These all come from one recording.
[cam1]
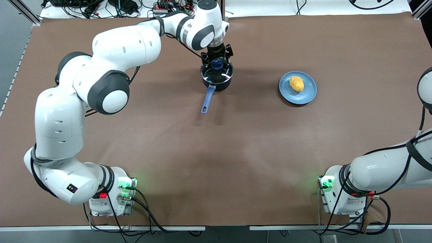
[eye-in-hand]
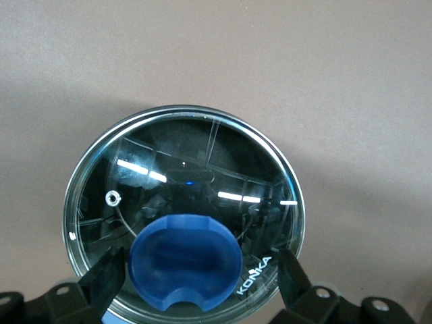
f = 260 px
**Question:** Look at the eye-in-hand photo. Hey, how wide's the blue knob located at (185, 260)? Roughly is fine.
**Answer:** About 6 cm.

